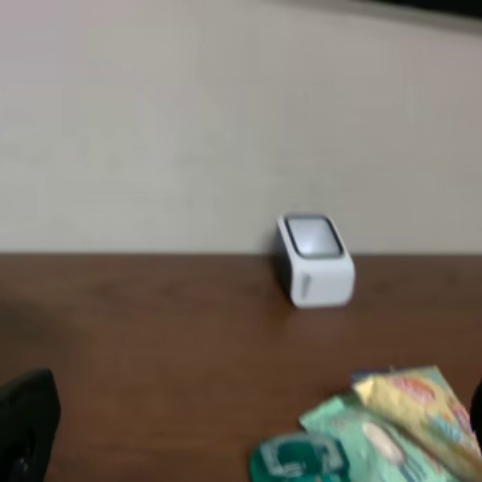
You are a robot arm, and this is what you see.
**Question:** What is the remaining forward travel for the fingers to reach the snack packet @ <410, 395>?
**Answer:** I'd say 19.1 centimetres.

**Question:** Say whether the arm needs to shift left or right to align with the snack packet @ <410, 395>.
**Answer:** Right, no doubt.

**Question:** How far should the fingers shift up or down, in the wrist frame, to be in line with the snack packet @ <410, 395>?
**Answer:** That's 19.5 centimetres down, gripper frame.

